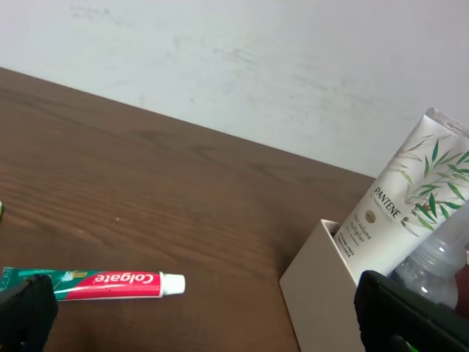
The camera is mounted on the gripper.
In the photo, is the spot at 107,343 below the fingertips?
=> Yes.
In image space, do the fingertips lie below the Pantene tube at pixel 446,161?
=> Yes.
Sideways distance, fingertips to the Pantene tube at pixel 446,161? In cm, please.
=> 16.5cm to the right or so.
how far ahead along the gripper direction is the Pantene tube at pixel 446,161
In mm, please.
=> 121mm more.
